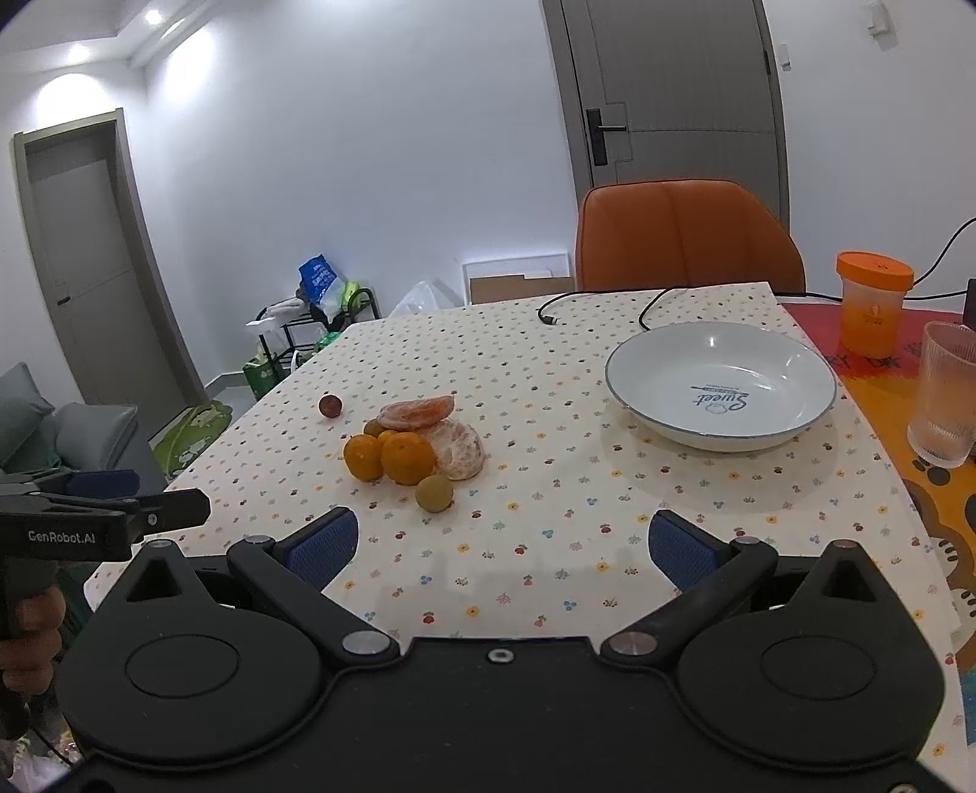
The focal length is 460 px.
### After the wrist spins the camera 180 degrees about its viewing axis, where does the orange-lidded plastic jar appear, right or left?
left

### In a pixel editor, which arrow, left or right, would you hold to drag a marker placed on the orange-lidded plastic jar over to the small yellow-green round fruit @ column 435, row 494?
left

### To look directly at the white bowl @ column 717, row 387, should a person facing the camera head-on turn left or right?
left

